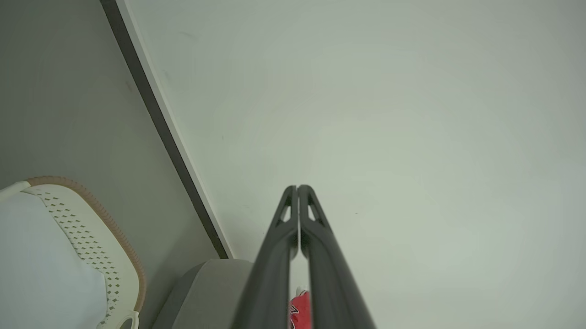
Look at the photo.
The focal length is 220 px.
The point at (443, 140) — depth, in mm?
639 mm
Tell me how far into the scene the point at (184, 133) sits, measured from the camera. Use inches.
27 in
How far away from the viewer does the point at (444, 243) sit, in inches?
34 in
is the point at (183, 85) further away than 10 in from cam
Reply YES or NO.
YES
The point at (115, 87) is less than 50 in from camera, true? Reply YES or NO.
YES
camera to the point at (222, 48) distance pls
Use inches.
22 in
